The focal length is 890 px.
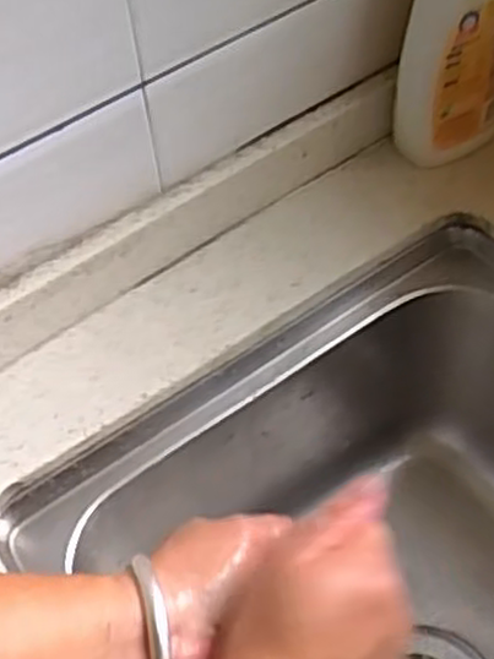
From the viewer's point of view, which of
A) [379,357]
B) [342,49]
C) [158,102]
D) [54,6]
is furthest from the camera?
[379,357]

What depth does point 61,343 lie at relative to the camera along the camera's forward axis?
0.570 meters

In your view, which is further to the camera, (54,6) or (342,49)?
(342,49)

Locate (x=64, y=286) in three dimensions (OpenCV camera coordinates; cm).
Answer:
(-11.2, -2.7, 54.5)

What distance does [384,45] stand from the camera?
0.620 meters

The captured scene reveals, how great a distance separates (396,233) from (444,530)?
26.4cm

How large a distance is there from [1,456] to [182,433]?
11.1 cm

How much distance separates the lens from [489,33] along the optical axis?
57.4cm

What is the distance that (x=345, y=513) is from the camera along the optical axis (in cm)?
38.8

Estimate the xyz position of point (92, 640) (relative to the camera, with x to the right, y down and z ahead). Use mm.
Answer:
(-62, 124, 363)

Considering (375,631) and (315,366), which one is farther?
(315,366)

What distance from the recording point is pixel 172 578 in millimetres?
391

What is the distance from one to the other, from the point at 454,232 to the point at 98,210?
25.7 centimetres

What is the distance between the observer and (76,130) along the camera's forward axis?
0.496 m

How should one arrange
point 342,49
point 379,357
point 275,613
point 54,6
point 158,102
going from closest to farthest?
1. point 275,613
2. point 54,6
3. point 158,102
4. point 342,49
5. point 379,357

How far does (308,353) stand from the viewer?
599 millimetres

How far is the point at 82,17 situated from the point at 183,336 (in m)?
0.208

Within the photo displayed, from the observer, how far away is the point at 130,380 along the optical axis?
551 mm

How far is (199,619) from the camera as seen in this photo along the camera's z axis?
0.384 m

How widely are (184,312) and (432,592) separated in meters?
0.323

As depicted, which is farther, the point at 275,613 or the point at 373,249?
the point at 373,249

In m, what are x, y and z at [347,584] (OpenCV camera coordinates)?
(0.040, 0.102, 0.363)

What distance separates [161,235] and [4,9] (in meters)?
0.196
